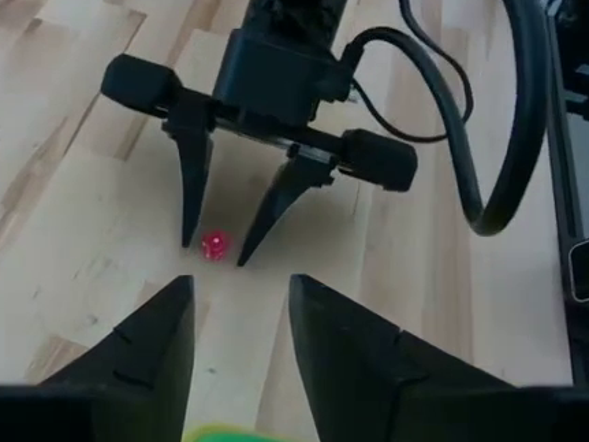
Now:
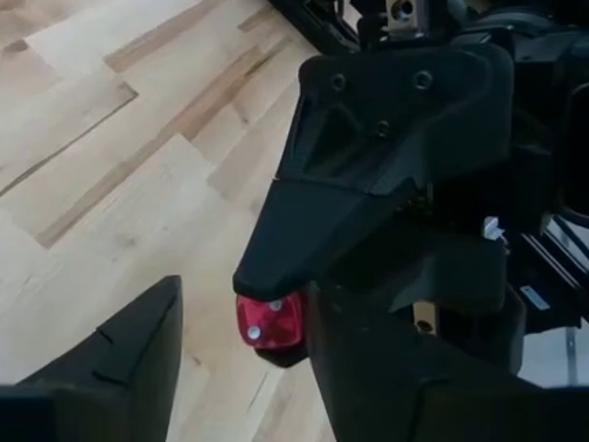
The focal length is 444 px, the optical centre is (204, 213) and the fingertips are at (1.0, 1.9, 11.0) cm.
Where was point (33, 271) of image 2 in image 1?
[121, 184]
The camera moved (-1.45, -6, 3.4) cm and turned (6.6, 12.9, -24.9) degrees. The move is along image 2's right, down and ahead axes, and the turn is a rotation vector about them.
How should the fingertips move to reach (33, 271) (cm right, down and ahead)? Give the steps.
In image 1: (121, 184)
Lens distortion: small
With the camera's turn undone = (121, 184) rotated by (-6.6, -12.9, 24.9) degrees = (26, 177)
Parallax in y = 177 − 271 = -94 px
Pixels from centre = 177 − 213 = -36 px
Depth = (focal length × move down − pixels from centre × move ahead) / parallax = (444 × (-6) − (-36) × 3.4) / (-94) = (-2664 − (-122.4)) / (-94) = -2541.6 / (-94) = 27.0 cm
Right of the camera = (x − centre x) × depth / focal length = (33 − 204) × 27.0 / 444 = -10.4 cm
Down from the camera = (y − centre y) × depth / focal length = (271 − 213) × 27.0 / 444 = 3.5 cm
From the fingertips = (right, down, depth) − fingertips = (-10.4, 3.5, 27.0) − (1.0, 1.9, 11.0) = (-11.4, 1.6, 16.0) cm
Would the fingertips close on that exact spot? no
